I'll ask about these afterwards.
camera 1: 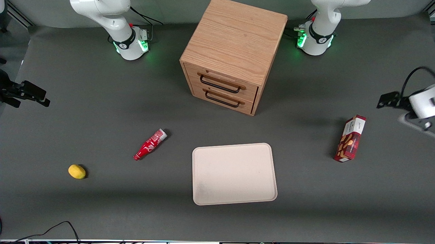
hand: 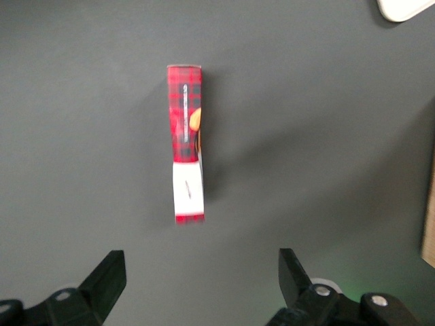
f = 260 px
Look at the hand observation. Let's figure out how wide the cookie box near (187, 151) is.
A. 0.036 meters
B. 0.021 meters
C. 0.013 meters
A
